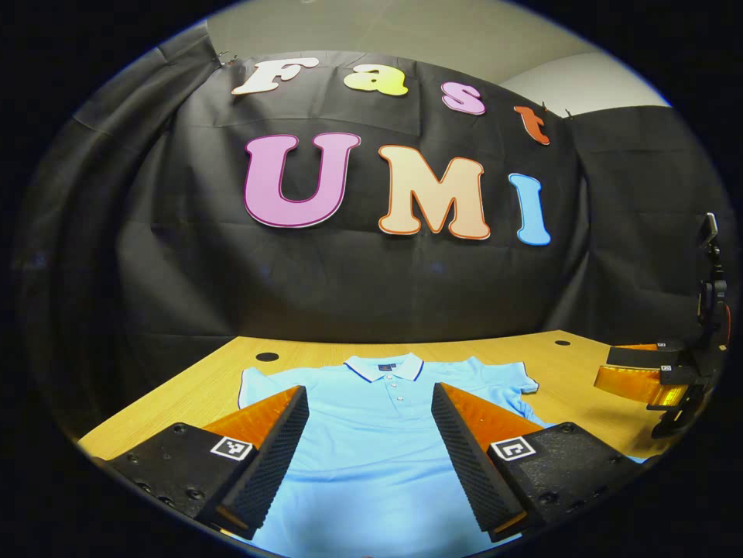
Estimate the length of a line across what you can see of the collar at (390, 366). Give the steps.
Actual span ≈ 14.9 cm
Opposite edges: (349, 368), (422, 366)
Span in the image = √((422 − 349)² + (368 − 366)²) = 73 px
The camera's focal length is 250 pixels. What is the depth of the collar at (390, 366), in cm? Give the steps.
Depth = focal length × actual span / span in the image = 250 × 14.9 / 73 = 51.0 cm
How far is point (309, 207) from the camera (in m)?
0.59
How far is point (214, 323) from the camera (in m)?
0.58
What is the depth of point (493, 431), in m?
0.08
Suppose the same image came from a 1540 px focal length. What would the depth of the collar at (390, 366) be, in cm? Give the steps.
Depth = focal length × actual span / span in the image = 1540 × 14.9 / 73 = 314.3 cm
